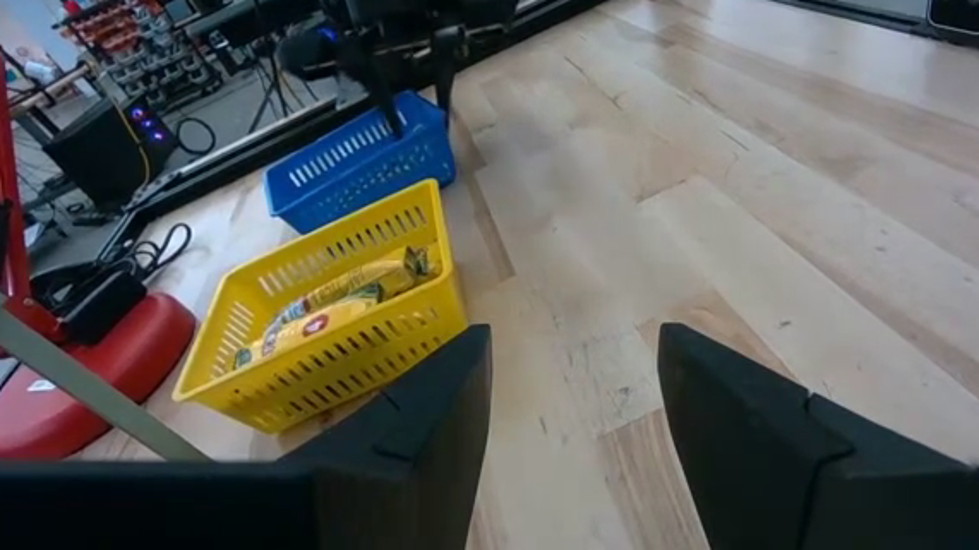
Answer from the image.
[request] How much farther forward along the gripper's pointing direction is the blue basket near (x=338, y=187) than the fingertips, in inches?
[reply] Close to 12.0 in.
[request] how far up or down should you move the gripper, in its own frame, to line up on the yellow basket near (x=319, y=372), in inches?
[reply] Go 4.1 in down.
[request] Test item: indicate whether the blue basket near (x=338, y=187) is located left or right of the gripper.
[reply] Confirmed: left.
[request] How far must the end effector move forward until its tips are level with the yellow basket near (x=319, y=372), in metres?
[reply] The yellow basket near (x=319, y=372) is 0.150 m ahead.
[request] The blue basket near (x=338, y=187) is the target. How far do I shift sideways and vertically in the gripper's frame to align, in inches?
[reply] It's 6.0 in left and 1.7 in down.
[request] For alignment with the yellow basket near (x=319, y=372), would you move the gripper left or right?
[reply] From what I can see, left.
